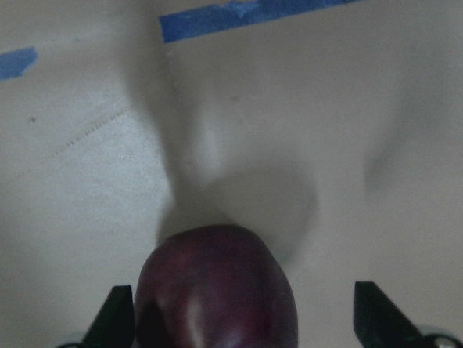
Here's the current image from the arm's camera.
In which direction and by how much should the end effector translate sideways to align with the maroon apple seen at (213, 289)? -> Left 12 millimeters
